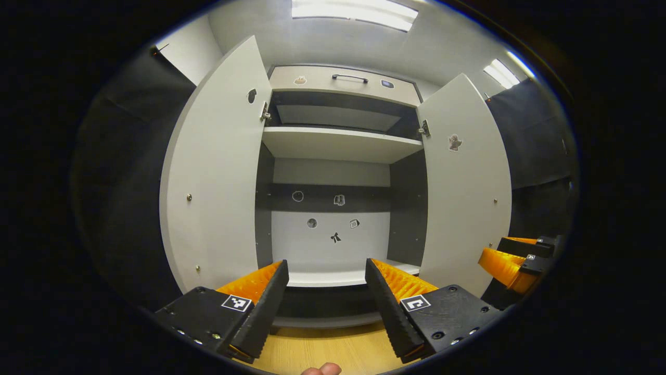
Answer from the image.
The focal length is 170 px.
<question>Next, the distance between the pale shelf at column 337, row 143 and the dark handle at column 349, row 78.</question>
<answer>about 24.8 cm</answer>
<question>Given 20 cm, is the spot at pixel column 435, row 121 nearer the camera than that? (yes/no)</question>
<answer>no</answer>
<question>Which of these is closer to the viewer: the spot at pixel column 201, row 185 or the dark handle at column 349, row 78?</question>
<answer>the spot at pixel column 201, row 185</answer>
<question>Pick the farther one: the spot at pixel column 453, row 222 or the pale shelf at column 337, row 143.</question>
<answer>the pale shelf at column 337, row 143</answer>
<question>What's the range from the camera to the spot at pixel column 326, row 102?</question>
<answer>about 45.1 cm</answer>
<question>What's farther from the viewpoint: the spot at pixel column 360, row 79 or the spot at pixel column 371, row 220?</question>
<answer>the spot at pixel column 371, row 220</answer>
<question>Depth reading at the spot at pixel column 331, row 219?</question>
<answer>about 64.0 cm</answer>
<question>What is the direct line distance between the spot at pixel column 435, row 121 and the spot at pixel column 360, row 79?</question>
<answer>about 26.3 cm</answer>
